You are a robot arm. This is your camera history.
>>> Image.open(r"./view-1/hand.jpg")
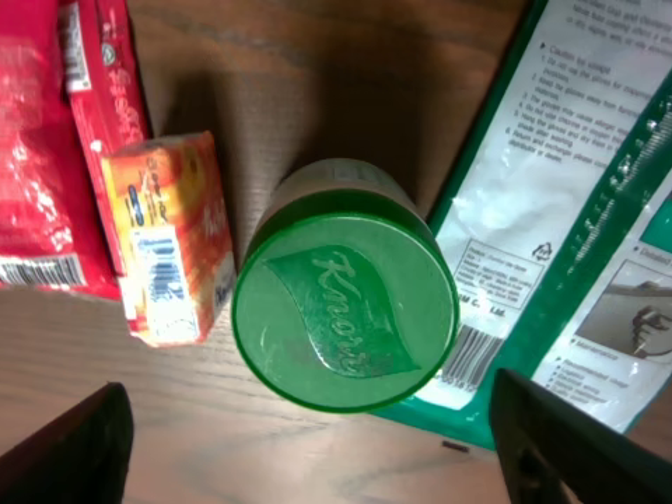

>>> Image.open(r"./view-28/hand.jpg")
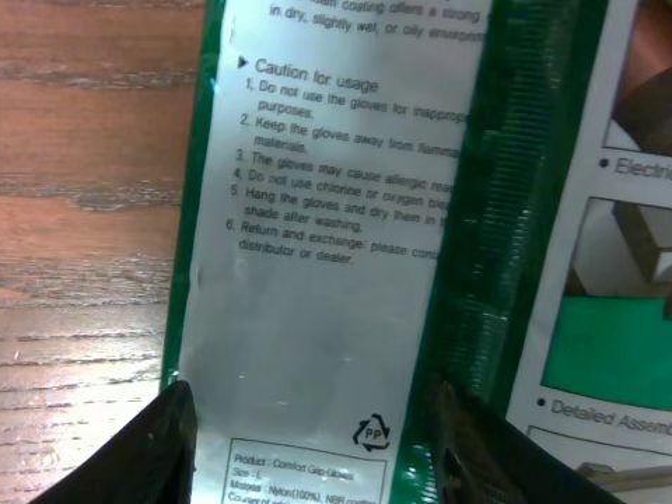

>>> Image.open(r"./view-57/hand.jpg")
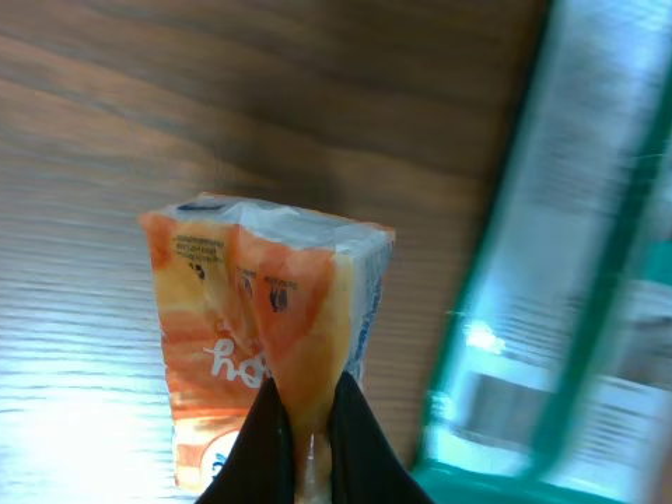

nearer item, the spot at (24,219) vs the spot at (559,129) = the spot at (24,219)
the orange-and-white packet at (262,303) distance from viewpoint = 8 cm
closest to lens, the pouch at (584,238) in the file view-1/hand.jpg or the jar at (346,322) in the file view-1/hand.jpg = the jar
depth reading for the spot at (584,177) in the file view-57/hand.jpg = 21 cm
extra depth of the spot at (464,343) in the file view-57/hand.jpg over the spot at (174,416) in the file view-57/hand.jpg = 10 cm
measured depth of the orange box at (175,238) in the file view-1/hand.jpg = 16 cm
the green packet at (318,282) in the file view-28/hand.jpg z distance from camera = 9 cm
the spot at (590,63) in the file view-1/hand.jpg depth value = 18 cm
